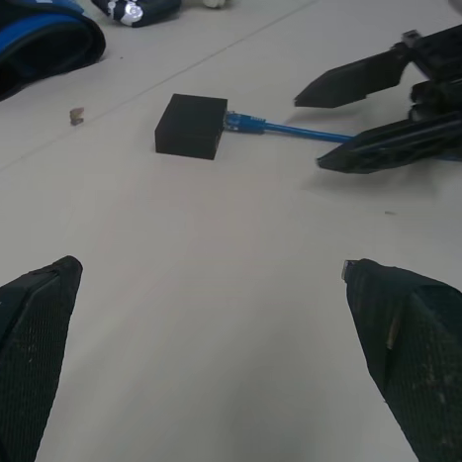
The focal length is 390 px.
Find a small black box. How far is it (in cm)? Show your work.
Position in the image: (189, 131)
Edge pixels: (159, 121), (222, 130)
Span in the image = sqrt((222 - 159)**2 + (130 - 121)**2) = 64 px
Real span ~ 4.5 cm
Distance from the camera = focal length * real span / span in the image = 390 * 4.5 / 64 = 27.4 cm
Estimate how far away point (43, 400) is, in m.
0.077
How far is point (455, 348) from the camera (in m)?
0.060
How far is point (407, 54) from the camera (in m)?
0.254
